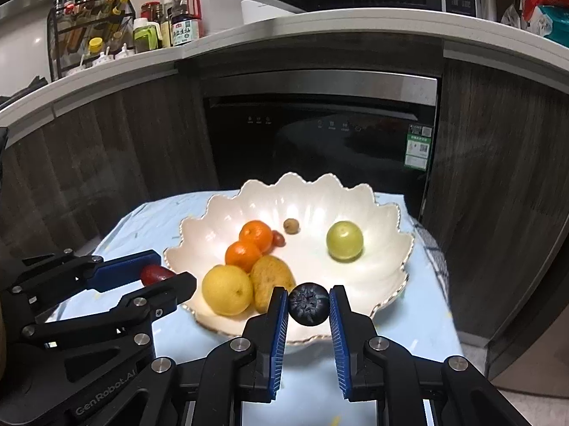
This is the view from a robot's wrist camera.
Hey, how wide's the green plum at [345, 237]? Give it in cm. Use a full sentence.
A grasp on the green plum at [345, 237] requires a jaw opening of about 4.5 centimetres.
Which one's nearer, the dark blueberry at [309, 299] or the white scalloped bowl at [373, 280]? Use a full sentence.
Checking the dark blueberry at [309, 299] against the white scalloped bowl at [373, 280], the one with less depth is the dark blueberry.
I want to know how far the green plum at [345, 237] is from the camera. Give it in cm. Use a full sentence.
The camera is separated from the green plum at [345, 237] by 31.6 centimetres.
